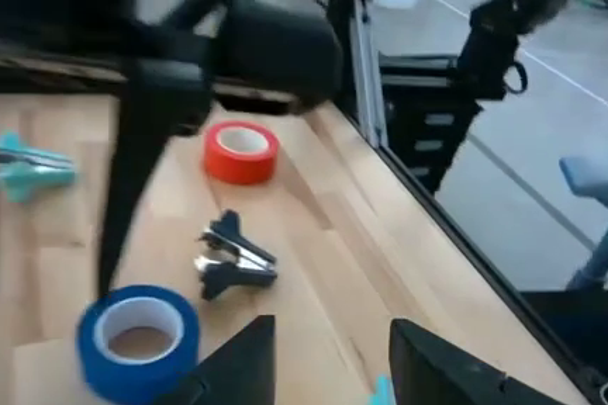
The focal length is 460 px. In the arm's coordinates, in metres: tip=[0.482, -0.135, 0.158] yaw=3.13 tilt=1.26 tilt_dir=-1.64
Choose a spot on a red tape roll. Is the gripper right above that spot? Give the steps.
Red tape roll: at (239, 142)
Where the gripper would land: below the picture
Gap right in the picture ≈ -0.040 m
Gap up in the picture ≈ 0.295 m
Picture right, in the arm's axes = (cos(yaw), sin(yaw)) = (cos(3.13), sin(3.13)) = (-1.000, 0.012)
Picture up, in the arm's axes = (-sin(yaw), cos(yaw)) = (-0.012, -1.000)
Move = gap right · picture right + gap up · picture up = -0.040 · (-1.000, 0.012) + 0.295 · (-0.012, -1.000) = (0.036, -0.295) m
New position = tip + move = (0.482, -0.135) + (0.036, -0.295) = (0.518, -0.430) m
Distance to move = √(0.036² + (-0.295)²) = 0.297 m
Lined up (within 0.02 m)? 0.297 ≥ 0.02, so no
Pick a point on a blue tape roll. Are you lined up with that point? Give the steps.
Blue tape roll: at (124, 378)
Where the gripper would land: below the picture
Gap right in the picture ≈ -0.071 m
Gap up in the picture ≈ 0.058 m
Picture right, in the arm's axes = (cos(yaw), sin(yaw)) = (cos(3.13), sin(3.13)) = (-1.000, 0.012)
Picture up, in the arm's axes = (-sin(yaw), cos(yaw)) = (-0.012, -1.000)
Move = gap right · picture right + gap up · picture up = -0.071 · (-1.000, 0.012) + 0.058 · (-0.012, -1.000) = (0.070, -0.059) m
New position = tip + move = (0.482, -0.135) + (0.070, -0.059) = (0.552, -0.194) m
Distance to move = √(0.070² + (-0.059)²) = 0.092 m
Lined up (within 0.02 m)? 0.092 ≥ 0.02, so no
